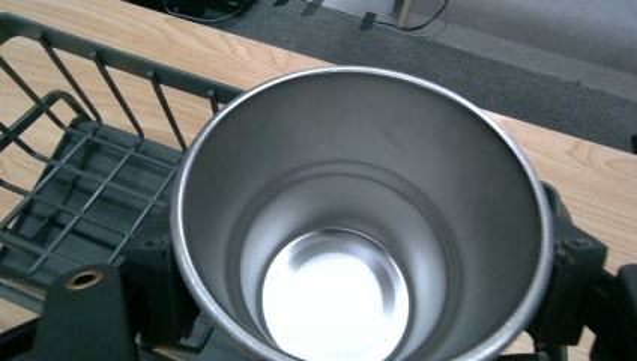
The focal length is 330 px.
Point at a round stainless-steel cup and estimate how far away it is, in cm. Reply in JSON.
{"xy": [353, 248], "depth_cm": 11.8}
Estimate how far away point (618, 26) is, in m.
1.481
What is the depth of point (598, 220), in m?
0.222
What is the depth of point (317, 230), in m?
0.118
